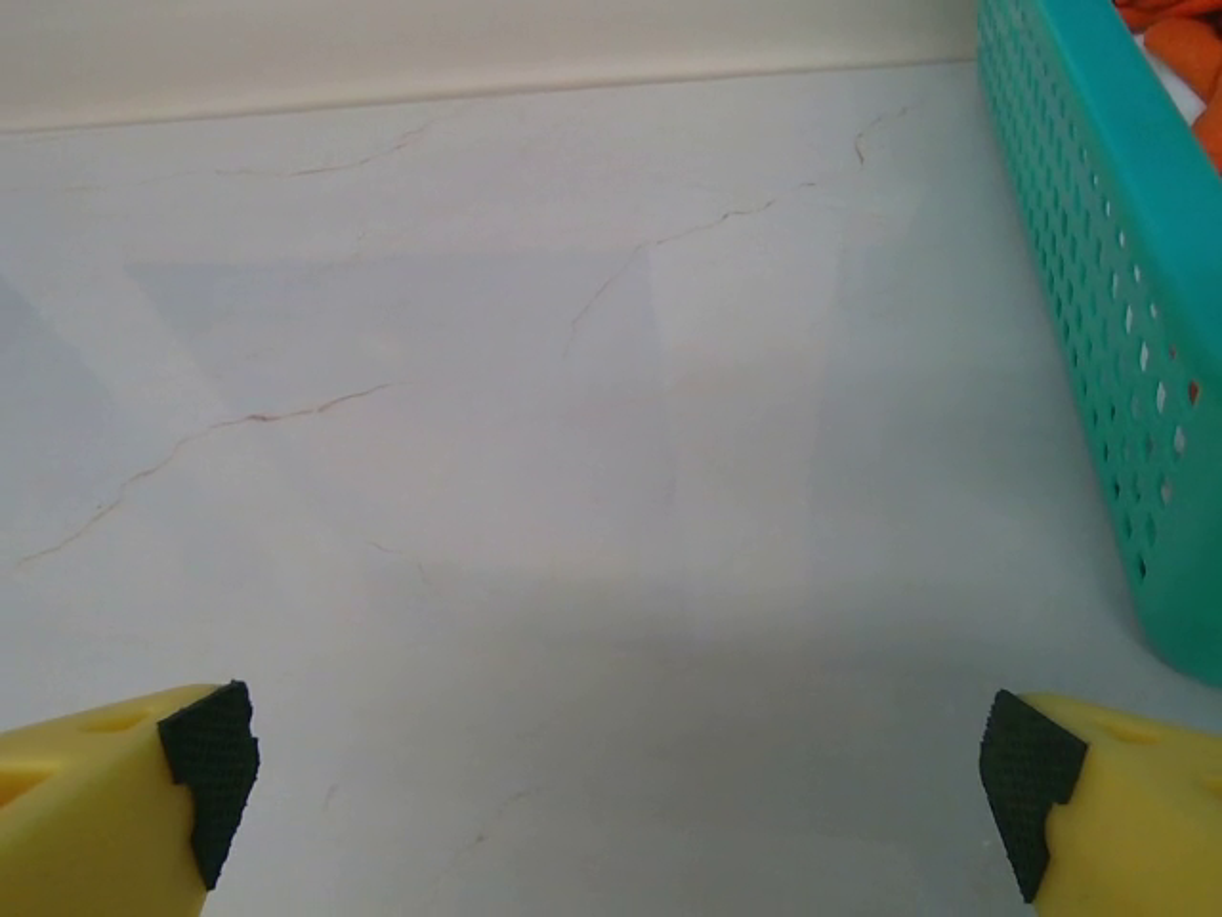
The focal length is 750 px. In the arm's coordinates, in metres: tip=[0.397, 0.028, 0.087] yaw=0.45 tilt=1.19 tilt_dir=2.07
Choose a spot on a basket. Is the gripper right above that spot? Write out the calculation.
Basket: pixel (1108, 287)
Spot straight below the gripper: (664, 868)
Offset right in the image ≈ 0.107 m
Offset up in the image ≈ 0.102 m
Image right, in the arm's axes = (cos(yaw), sin(yaw)) = (cos(0.45), sin(0.45)) = (0.900, 0.435)
Image up, in the arm's axes = (-sin(yaw), cos(yaw)) = (-0.435, 0.900)
Move = offset right × image right + offset up × image up = 0.107 × (0.900, 0.435) + 0.102 × (-0.435, 0.900) = (0.052, 0.138) m
Goal = tip + move = (0.397, 0.028) + (0.052, 0.138) = (0.449, 0.166) m
Distance to move = √(0.052² + 0.138²) = 0.147 m
Lined up (within 0.02 m)? 0.147 ≥ 0.02, so no
